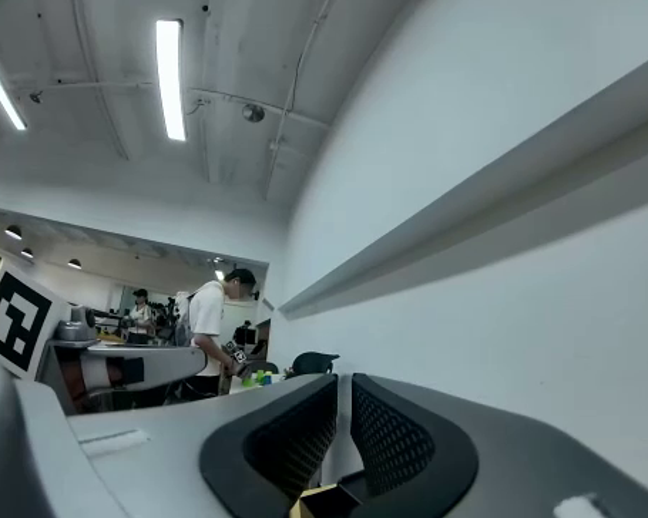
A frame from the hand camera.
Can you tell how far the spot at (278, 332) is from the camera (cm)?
270.9 cm from the camera.
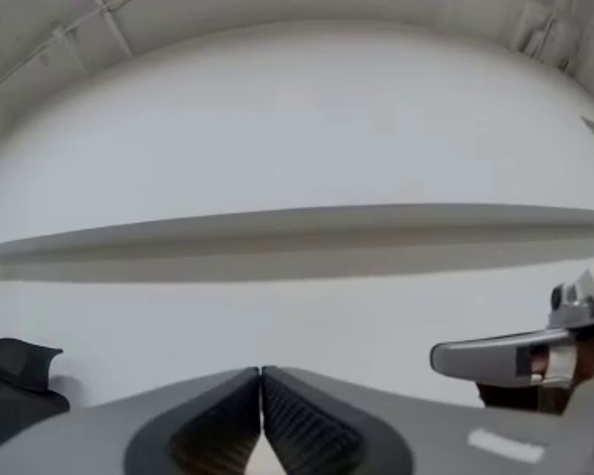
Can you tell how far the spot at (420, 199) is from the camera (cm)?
64.7 cm from the camera.
